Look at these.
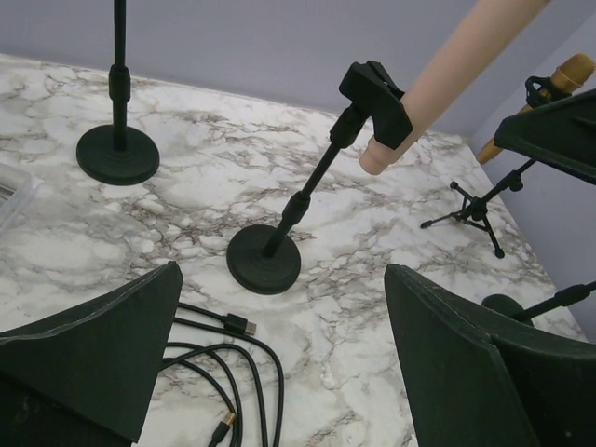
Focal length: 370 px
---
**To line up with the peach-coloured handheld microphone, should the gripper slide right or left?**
right

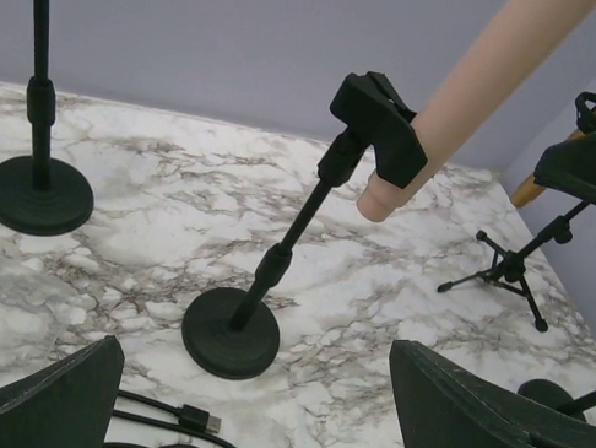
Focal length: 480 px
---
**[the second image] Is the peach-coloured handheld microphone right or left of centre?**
right

